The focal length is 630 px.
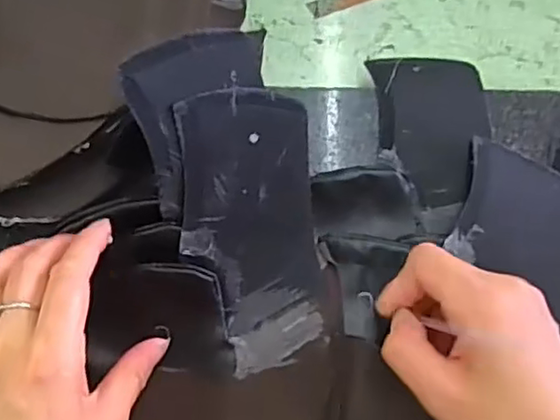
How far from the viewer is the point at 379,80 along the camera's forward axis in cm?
41.7

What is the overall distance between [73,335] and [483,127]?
0.277m

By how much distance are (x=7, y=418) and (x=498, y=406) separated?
0.208 metres

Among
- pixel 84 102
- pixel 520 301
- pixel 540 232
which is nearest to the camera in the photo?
pixel 520 301

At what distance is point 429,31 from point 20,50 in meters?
0.285

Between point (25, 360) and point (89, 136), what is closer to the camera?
point (25, 360)

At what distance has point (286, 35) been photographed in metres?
0.459

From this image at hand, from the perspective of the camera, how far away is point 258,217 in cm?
34.7

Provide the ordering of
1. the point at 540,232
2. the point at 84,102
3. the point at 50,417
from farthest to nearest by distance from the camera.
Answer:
the point at 540,232 → the point at 84,102 → the point at 50,417

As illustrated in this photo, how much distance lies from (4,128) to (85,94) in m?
0.047

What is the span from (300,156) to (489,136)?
0.137 m

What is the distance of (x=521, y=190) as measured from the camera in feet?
1.255

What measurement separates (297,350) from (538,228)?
6.23 inches

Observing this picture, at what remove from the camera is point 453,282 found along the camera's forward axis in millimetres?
295

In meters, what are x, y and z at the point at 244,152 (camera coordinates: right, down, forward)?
(-0.020, -0.031, 0.335)

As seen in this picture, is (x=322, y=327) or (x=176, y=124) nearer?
(x=176, y=124)

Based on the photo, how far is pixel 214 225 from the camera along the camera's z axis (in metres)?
0.340

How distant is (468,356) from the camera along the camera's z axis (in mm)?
288

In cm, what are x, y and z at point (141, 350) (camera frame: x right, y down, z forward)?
(-7.2, 7.2, 33.1)

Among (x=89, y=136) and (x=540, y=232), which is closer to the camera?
(x=89, y=136)

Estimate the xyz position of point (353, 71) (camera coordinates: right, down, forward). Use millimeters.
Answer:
(52, -101, 452)

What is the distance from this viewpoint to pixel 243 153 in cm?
33.5

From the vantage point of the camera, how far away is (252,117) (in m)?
0.331
